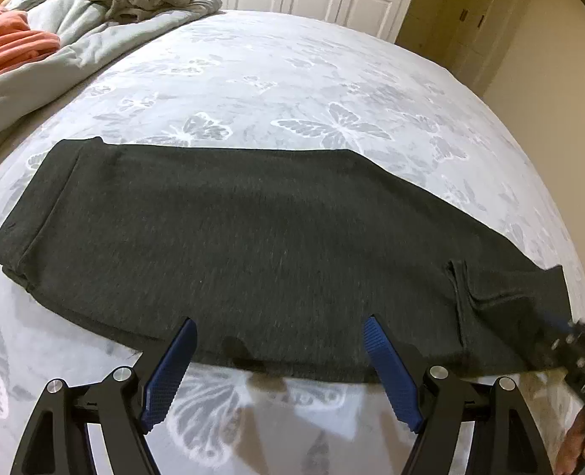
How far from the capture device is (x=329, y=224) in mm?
222

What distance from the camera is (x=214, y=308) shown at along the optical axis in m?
0.155

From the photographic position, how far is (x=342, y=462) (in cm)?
12.3

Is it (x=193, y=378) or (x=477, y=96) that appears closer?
(x=193, y=378)

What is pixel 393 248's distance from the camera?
0.733ft

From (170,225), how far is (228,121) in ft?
0.614

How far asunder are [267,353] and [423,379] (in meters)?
0.105

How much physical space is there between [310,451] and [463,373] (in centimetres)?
14.8

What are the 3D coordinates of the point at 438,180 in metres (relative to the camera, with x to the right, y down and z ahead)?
(0.203, -0.081, 0.319)

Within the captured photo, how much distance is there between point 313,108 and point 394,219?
0.224 m

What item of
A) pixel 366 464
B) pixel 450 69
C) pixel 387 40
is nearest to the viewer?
pixel 366 464

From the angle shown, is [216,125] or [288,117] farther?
[288,117]

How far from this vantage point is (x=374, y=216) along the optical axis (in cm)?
23.9

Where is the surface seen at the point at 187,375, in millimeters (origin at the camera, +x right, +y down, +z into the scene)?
(-67, 88, 141)

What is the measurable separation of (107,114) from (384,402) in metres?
0.481

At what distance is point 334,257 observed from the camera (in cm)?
20.3

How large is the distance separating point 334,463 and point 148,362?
14.0cm

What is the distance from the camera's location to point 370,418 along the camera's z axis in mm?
144

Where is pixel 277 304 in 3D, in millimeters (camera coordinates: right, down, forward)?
(-10, 45, 171)

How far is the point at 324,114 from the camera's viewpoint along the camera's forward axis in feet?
1.162

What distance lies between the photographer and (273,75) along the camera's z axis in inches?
16.59

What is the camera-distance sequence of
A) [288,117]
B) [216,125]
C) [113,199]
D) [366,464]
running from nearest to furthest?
[366,464]
[113,199]
[216,125]
[288,117]

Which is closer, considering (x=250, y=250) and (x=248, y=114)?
(x=250, y=250)
